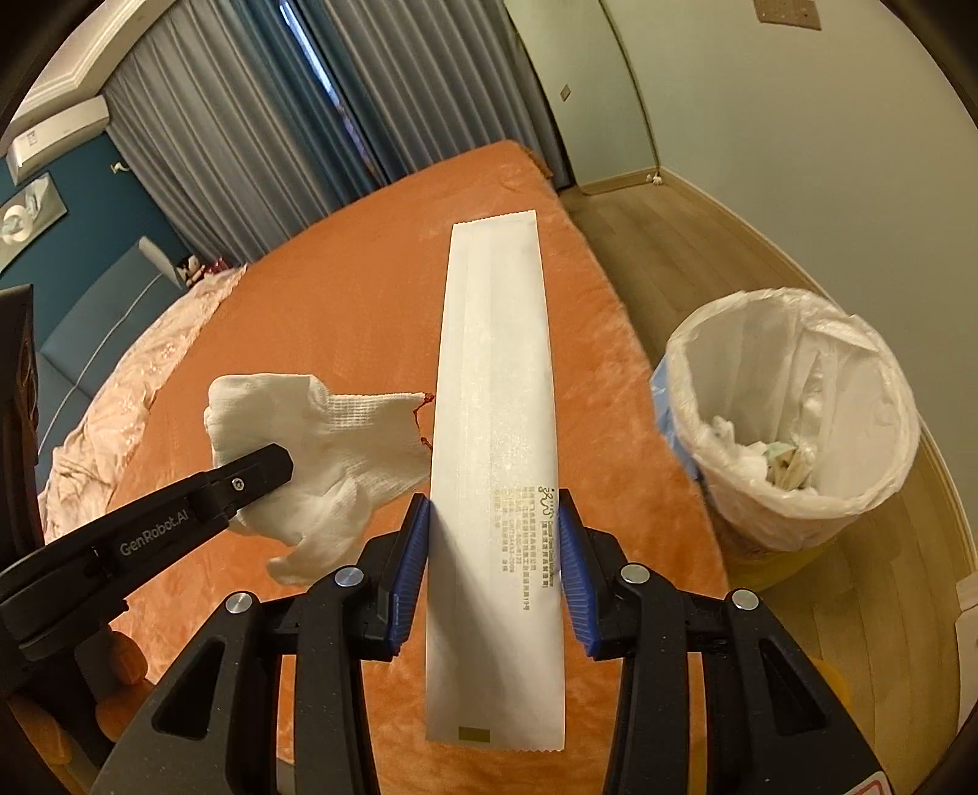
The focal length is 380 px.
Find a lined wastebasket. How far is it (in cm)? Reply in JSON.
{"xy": [794, 416], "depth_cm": 36.2}
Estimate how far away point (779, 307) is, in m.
0.306
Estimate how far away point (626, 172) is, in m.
1.724
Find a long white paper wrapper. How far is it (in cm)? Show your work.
Position in the image: (496, 440)
Edge pixels: (430, 482), (558, 481)
Size in pixels = sqrt((558 - 430)^2 + (482 - 481)^2) = 128 px
Actual size ≈ 4.1 cm
Depth = focal length * actual size / size in pixels = 380 * 4.1 / 128 = 12.2 cm
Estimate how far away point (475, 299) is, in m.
0.151
